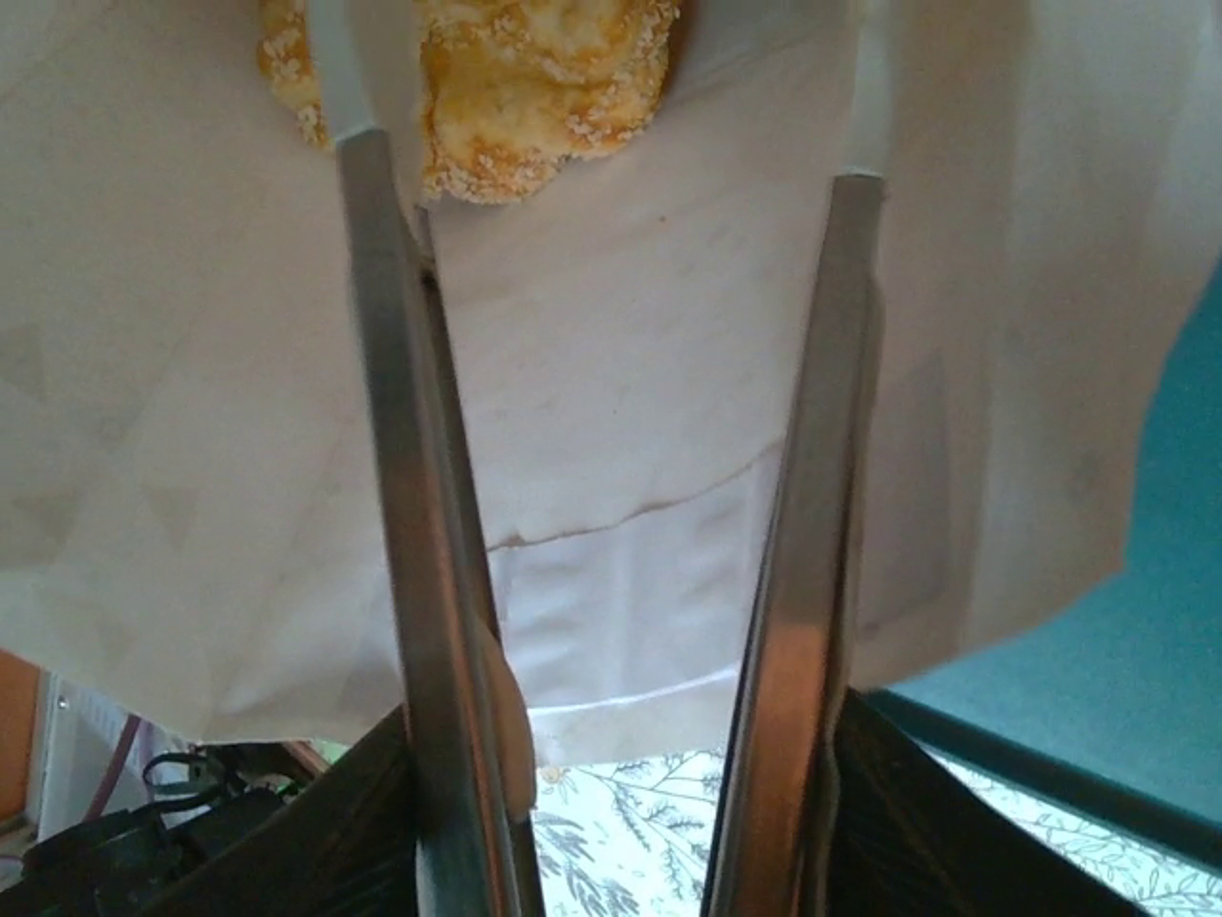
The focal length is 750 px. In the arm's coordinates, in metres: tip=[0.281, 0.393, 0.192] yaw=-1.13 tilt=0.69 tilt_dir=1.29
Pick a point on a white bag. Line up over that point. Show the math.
White bag: at (669, 344)
Where the gripper would land: (629, 714)
Offset right in the picture ≈ -0.083 m (measured in the arm's xy plane; from this camera angle, the point appears right of the landing spot)
Offset up in the picture ≈ 0.071 m
Picture right, in the arm's axes = (cos(yaw), sin(yaw)) = (cos(-1.13), sin(-1.13)) = (0.427, -0.904)
Picture up, in the arm's axes = (-sin(yaw), cos(yaw)) = (0.904, 0.427)
Move = offset right · picture right + offset up · picture up = -0.083 · (0.427, -0.904) + 0.071 · (0.904, 0.427) = (0.029, 0.105) m
Target = tip + move = (0.281, 0.393) + (0.029, 0.105) = (0.310, 0.498) m
Distance to move = √(0.029² + 0.105²) = 0.109 m
Lined up already (within 0.02 m)? 0.109 ≥ 0.02, so no
